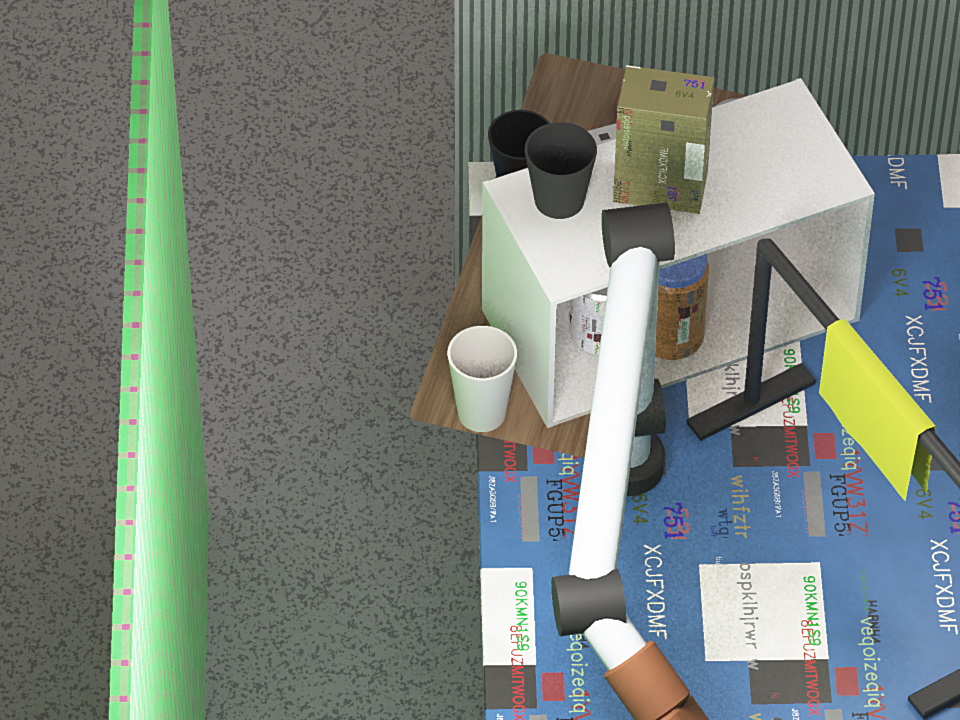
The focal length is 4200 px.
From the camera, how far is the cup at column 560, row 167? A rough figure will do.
16 feet
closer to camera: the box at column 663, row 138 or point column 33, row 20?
the box at column 663, row 138
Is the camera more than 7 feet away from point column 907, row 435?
yes
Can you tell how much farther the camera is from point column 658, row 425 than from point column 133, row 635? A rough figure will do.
2 feet
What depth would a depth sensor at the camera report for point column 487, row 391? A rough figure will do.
16 feet
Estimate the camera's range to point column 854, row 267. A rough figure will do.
16 feet
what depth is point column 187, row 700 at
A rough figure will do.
17 feet
